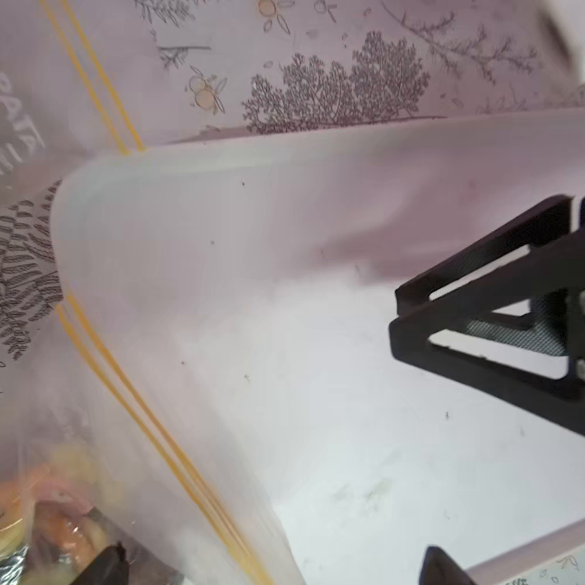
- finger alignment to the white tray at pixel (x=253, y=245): left by 13mm, up by 37mm
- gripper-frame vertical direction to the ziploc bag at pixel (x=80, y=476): down
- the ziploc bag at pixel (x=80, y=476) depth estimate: 188mm
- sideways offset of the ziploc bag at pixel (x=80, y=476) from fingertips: left by 95mm
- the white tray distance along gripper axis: 146mm
